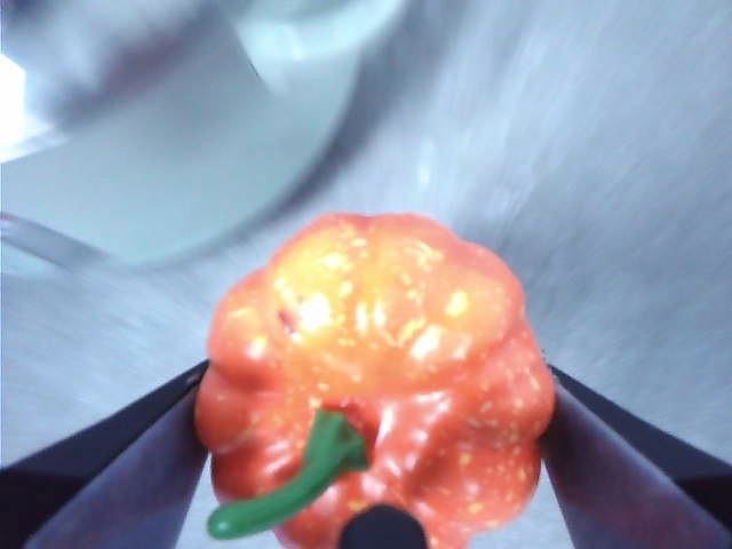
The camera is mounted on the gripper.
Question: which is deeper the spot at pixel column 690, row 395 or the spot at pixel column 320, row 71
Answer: The spot at pixel column 690, row 395

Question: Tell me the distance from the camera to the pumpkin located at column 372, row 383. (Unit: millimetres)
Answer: Around 89 mm

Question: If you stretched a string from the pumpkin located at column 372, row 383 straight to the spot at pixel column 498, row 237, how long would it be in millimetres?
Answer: Around 192 mm

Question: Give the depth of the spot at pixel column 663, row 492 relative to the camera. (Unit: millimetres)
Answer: Around 87 mm

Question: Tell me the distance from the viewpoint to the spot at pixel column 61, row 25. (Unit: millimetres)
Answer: Around 130 mm

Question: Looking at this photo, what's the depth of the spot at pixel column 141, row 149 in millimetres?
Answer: Around 159 mm

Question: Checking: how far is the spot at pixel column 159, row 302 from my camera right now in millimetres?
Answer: Around 270 mm

